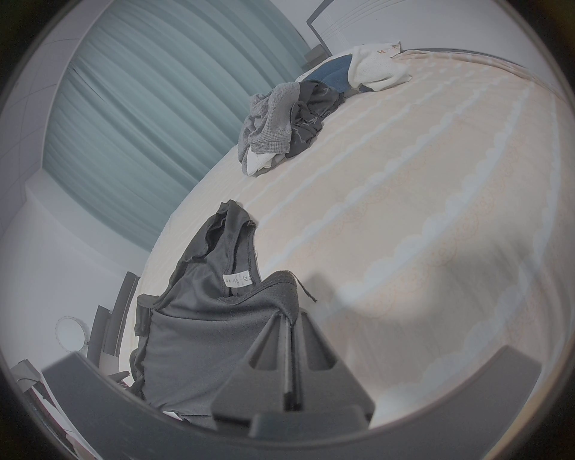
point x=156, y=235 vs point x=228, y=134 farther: point x=156, y=235
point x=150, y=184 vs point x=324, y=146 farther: point x=150, y=184
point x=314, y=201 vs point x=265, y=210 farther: point x=265, y=210
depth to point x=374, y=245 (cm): 11
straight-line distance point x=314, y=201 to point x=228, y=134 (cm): 153
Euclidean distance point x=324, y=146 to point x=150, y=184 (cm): 204
